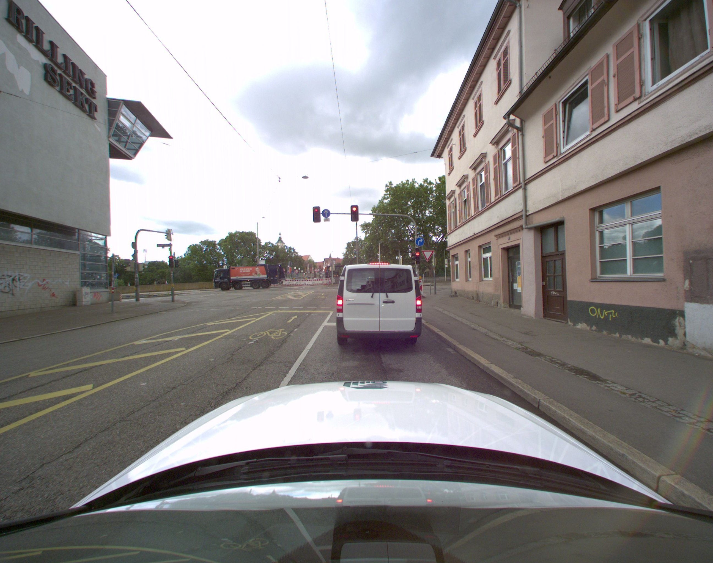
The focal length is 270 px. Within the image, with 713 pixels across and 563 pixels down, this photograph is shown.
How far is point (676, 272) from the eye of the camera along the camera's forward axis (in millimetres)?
5003

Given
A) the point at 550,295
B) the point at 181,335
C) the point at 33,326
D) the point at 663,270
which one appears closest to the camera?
the point at 663,270

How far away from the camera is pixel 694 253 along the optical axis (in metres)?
4.70

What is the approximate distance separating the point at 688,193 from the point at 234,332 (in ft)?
34.1

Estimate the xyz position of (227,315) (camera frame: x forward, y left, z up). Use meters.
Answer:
(11.15, 5.59, -1.46)

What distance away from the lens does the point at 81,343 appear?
6969 millimetres

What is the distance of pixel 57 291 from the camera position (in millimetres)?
15282

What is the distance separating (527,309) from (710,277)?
504 cm

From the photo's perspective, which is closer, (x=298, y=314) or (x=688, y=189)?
(x=688, y=189)

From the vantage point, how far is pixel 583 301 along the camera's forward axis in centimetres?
705

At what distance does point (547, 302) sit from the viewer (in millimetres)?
8819

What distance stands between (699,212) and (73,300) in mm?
26363

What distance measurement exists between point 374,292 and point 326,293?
1745cm

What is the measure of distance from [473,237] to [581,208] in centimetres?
726

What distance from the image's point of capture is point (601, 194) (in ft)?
21.2

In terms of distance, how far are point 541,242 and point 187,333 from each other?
11503 millimetres

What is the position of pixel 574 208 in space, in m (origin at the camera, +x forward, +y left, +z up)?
(7.30, -5.83, 1.93)

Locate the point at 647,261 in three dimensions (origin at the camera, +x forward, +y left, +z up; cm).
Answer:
(569, -609, 40)

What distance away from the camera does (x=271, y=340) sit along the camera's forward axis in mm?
6676

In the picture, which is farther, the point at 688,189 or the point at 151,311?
the point at 151,311

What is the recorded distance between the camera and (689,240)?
478 cm

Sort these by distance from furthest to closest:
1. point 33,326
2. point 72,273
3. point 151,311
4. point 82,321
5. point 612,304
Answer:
point 72,273 > point 151,311 > point 82,321 > point 33,326 > point 612,304

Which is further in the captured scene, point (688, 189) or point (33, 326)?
point (33, 326)
